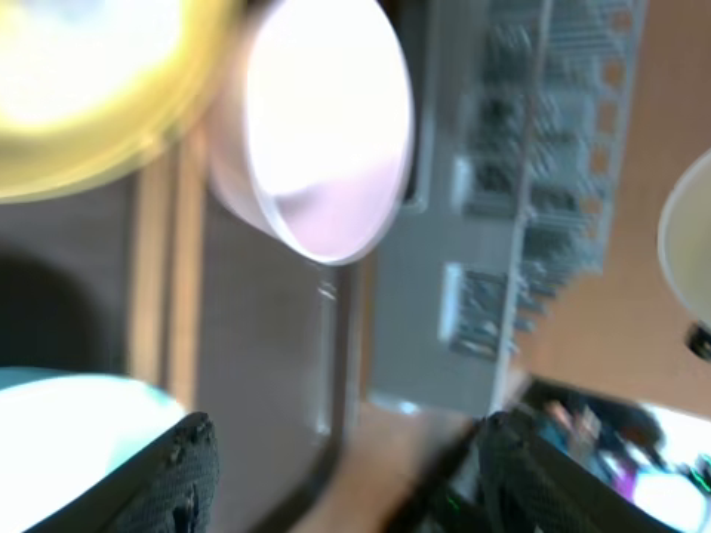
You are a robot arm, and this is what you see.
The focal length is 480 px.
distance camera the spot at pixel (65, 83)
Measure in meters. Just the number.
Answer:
0.15
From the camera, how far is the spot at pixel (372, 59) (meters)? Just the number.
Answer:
0.24
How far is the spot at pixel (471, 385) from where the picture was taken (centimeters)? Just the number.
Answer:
34
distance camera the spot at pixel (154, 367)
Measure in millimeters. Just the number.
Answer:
208
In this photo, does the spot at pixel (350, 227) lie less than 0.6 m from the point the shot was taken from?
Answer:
yes
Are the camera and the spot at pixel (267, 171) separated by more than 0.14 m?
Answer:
yes
